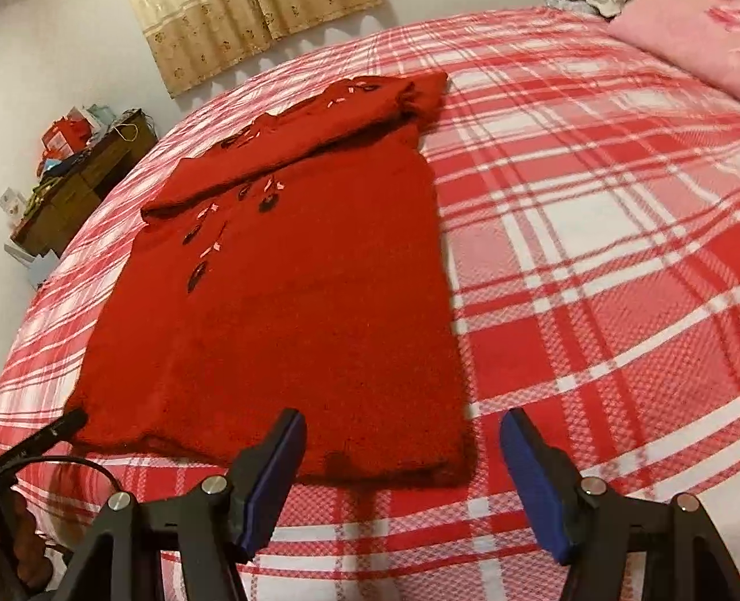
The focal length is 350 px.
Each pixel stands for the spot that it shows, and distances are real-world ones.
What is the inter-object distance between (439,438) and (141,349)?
231mm

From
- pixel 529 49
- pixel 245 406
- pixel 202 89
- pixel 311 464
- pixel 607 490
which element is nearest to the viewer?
pixel 607 490

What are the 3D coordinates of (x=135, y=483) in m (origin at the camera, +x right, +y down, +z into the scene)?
(-0.151, 0.109, 0.163)

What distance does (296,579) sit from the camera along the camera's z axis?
106 mm

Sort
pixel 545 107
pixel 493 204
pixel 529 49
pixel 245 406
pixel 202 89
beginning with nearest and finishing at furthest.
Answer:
pixel 245 406 < pixel 493 204 < pixel 545 107 < pixel 529 49 < pixel 202 89

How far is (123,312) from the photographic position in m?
0.278

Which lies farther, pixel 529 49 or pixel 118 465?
pixel 529 49

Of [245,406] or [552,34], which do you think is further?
[552,34]

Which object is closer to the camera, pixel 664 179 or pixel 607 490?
pixel 607 490

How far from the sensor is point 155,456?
172 mm

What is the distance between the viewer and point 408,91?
11.94 inches

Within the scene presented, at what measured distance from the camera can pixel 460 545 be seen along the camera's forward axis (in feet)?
0.302

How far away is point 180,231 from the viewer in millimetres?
331

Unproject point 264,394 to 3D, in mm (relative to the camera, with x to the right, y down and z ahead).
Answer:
(-50, 44, 158)

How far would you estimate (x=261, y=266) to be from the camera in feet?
0.740

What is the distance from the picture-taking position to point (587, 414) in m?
0.098

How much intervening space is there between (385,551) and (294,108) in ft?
1.739

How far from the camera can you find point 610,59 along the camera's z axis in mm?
330

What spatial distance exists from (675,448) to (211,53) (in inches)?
97.39

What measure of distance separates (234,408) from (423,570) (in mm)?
114

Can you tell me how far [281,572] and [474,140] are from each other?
1.000 feet

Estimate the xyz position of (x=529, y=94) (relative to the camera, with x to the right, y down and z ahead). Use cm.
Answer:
(15.9, -21.7, 29.4)

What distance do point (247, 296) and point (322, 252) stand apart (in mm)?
54
